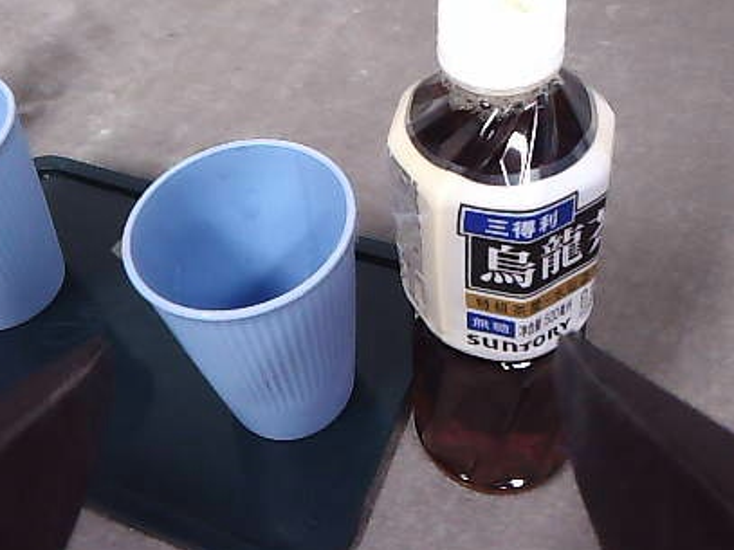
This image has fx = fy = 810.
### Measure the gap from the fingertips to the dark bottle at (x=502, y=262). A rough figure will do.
I estimate 10 centimeters.

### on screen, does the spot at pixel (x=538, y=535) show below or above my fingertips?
In the image, the spot at pixel (x=538, y=535) is below the fingertips.

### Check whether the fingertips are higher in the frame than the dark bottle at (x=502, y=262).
No.

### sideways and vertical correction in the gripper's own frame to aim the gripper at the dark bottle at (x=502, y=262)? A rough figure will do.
Go 4 centimeters right and 3 centimeters down.

